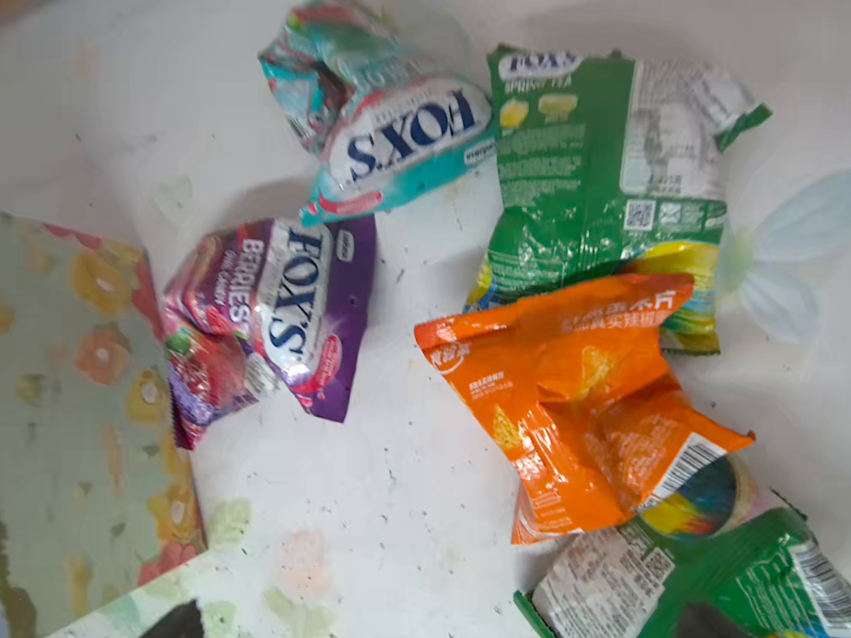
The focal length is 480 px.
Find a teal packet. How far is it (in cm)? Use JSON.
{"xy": [389, 115], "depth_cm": 22.7}
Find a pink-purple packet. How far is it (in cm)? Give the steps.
Pixel: (263, 309)
Endpoints: (166, 340), (366, 319)
Apparent span = √((366 − 166)² + (340 − 319)²) = 201 px
True span ≈ 10.8 cm
Distance from the camera = focal length × true span ÷ apparent span = 480 × 10.8 ÷ 201 = 25.8 cm
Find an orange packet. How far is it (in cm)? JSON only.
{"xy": [556, 370], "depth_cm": 20.2}
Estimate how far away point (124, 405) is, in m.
0.299
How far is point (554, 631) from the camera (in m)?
0.251
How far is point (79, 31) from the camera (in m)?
0.373
